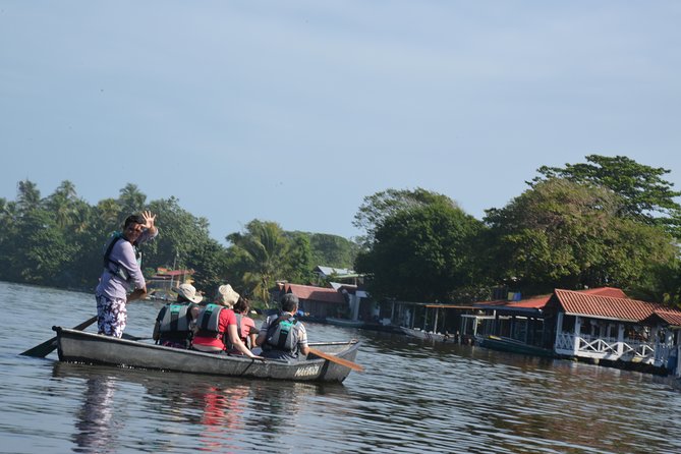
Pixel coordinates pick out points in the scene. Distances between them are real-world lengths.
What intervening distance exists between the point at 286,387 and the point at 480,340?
43.7 metres

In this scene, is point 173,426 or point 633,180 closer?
point 173,426

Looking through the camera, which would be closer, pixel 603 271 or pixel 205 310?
pixel 205 310

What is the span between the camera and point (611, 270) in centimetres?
6309

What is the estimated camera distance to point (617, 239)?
6250 centimetres

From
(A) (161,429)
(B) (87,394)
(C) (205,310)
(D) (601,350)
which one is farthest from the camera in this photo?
(D) (601,350)

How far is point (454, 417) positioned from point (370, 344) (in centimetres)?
2788

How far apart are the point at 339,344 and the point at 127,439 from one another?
38.0 feet

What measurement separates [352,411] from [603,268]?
5195 cm

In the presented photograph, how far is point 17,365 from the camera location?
48.2 ft

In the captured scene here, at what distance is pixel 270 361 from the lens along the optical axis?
16641mm

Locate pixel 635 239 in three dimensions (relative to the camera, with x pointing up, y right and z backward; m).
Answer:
(-0.84, 19.46, -62.78)

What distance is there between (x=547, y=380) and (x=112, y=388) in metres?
19.6

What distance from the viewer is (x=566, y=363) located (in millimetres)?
46438

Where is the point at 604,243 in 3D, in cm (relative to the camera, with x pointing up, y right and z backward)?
(-111, 1736, -6272)

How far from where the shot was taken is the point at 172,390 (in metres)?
13.8

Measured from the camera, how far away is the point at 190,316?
15953 mm

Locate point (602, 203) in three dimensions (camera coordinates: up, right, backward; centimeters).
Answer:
(167, 1823, -6638)

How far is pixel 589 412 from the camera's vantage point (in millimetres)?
19609

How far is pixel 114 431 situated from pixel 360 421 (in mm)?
4634

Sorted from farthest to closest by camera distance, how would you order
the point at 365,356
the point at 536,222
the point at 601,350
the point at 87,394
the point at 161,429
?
1. the point at 536,222
2. the point at 601,350
3. the point at 365,356
4. the point at 87,394
5. the point at 161,429

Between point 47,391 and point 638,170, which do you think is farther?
point 638,170

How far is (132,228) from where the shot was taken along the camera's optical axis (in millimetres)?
13289
